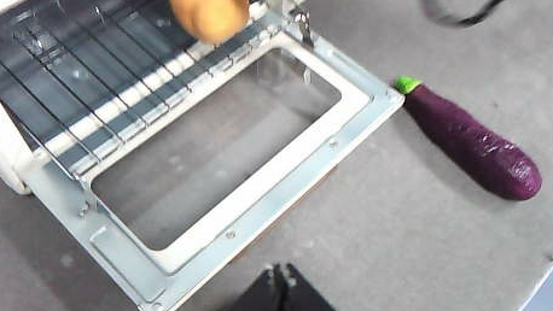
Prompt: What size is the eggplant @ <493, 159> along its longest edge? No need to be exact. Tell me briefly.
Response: In the real world, the longest dimension of the eggplant @ <493, 159> is about 0.17 m.

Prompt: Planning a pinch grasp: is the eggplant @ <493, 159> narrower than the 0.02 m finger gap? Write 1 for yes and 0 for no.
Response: 0

